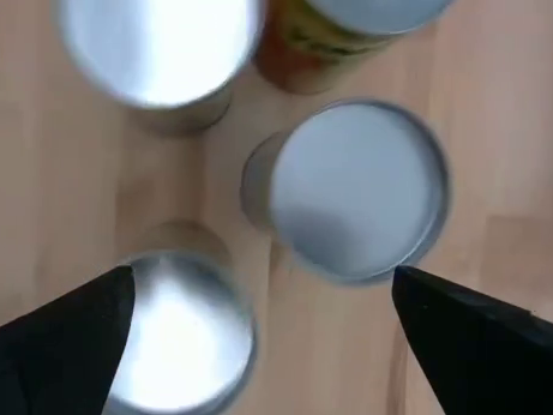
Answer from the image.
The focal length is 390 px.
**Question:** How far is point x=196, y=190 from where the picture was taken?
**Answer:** roughly 22.7 centimeters

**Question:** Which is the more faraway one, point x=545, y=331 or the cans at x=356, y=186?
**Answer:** the cans at x=356, y=186

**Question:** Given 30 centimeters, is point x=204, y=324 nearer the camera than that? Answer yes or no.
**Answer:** yes

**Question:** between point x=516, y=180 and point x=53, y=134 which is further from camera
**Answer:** point x=516, y=180

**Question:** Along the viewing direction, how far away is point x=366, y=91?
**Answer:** roughly 24.2 centimeters

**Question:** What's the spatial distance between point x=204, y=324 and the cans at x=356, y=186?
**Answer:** roughly 7.4 centimeters

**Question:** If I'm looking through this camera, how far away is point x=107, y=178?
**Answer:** roughly 21.7 centimeters

